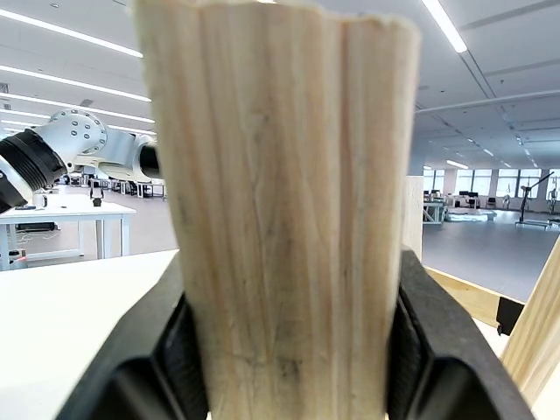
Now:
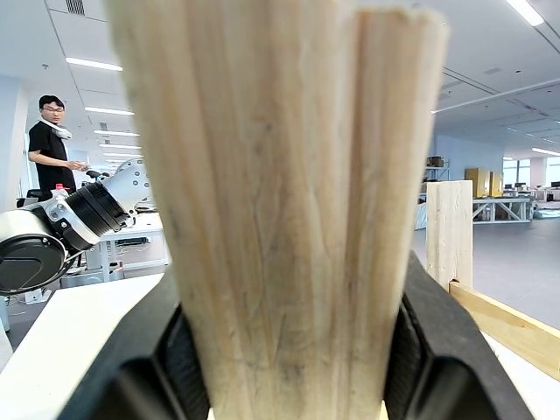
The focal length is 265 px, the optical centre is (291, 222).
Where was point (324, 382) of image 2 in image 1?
moved
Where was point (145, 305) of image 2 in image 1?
on the gripper
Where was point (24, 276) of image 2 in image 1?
out of view
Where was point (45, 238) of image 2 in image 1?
out of view
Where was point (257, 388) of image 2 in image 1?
moved
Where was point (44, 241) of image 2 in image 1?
out of view
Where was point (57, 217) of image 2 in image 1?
out of view
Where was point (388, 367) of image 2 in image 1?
on the gripper
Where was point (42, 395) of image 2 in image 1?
out of view
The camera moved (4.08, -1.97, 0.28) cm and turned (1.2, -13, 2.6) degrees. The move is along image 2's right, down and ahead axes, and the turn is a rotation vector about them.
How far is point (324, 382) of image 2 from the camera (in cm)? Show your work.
Match in image 1: it moved, so can't triangulate
Depth by eye ~ 6.2 cm
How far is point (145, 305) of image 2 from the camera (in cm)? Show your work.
Match in image 1: it moves with the camera, so can't triangulate
Depth by eye ~ 6.0 cm
